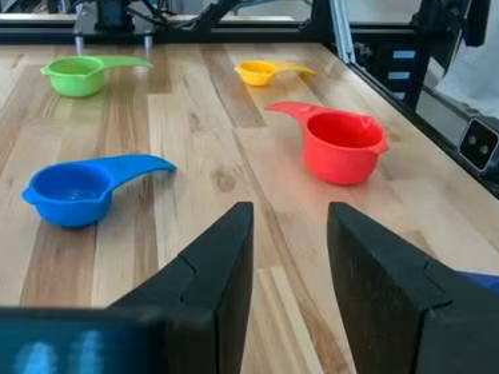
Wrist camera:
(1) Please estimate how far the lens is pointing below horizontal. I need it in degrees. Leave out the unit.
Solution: 36
